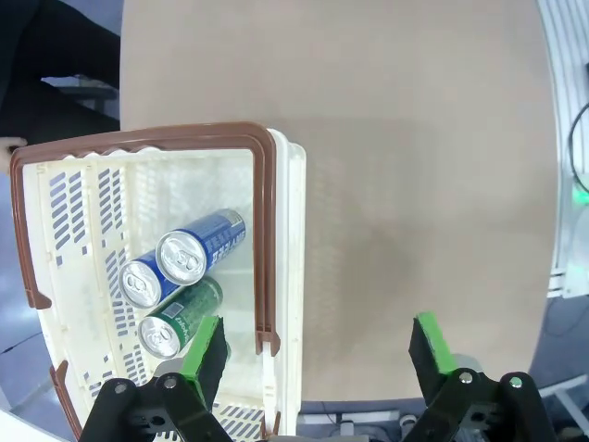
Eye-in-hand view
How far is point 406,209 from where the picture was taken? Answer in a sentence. The camera is 39 cm from point 406,209.
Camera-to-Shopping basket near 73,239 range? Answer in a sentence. The Shopping basket near 73,239 sits about 32 cm away.
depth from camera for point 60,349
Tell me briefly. Roughly 28 cm.
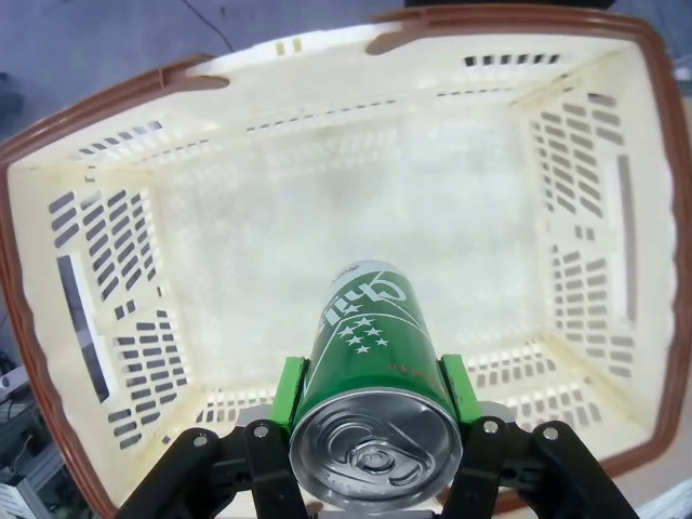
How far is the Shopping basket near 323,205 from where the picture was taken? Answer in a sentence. The camera is 35 cm from the Shopping basket near 323,205.
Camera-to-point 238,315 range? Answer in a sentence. Point 238,315 sits about 37 cm away.
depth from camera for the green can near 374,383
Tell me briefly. Roughly 10 cm.
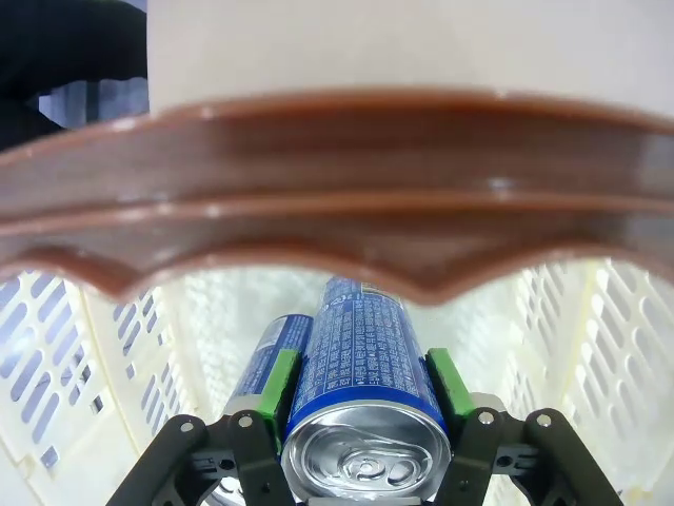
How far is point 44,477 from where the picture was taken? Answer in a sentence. The camera is 11 cm from point 44,477.
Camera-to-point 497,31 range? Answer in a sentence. Point 497,31 sits about 19 cm away.
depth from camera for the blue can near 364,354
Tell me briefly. Roughly 12 cm.
